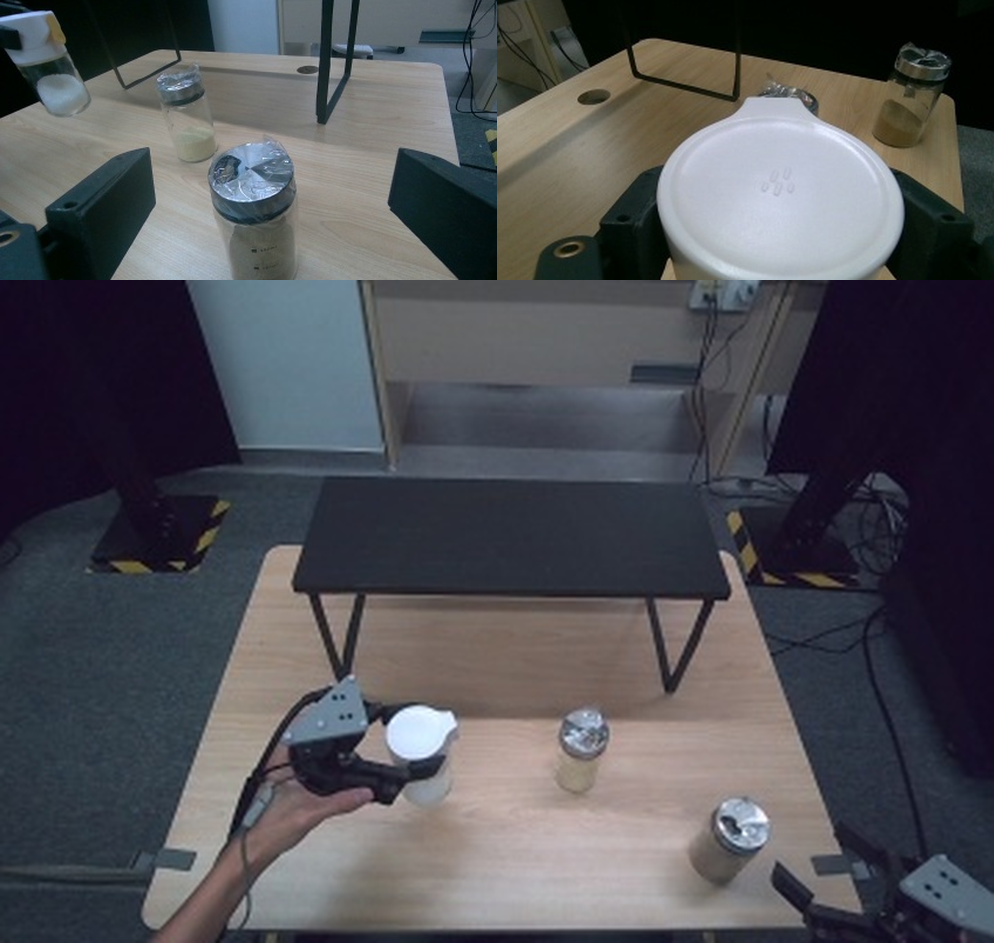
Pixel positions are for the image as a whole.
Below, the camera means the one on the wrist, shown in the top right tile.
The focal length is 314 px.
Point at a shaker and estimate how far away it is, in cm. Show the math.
Pixel: (780, 203)
Opposite edges: (659, 217), (904, 217)
Span in the image = 904 - 659 = 245 px
Physical span ~ 5.7 cm
Distance from the camera = focal length * physical span / span in the image = 314 * 5.7 / 245 = 7.3 cm
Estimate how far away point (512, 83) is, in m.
1.882
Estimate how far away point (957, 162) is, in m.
0.464
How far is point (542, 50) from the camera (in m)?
1.559
